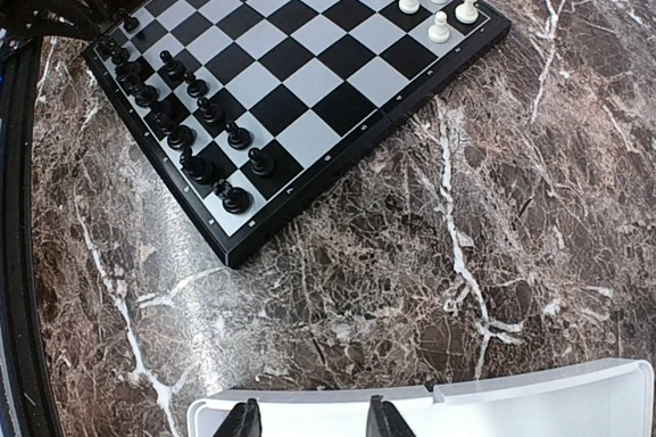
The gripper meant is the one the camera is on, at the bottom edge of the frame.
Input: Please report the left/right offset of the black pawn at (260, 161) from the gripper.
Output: 1.3 inches to the left
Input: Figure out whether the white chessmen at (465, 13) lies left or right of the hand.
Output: right
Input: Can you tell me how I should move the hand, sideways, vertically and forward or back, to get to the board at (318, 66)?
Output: 0.1 inches to the right / 2.9 inches up / 8.9 inches forward
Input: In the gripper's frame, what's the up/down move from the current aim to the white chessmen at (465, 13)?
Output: 4.8 inches up
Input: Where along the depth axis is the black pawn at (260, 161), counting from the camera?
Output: around 9.3 inches
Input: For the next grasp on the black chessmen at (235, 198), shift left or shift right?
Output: left
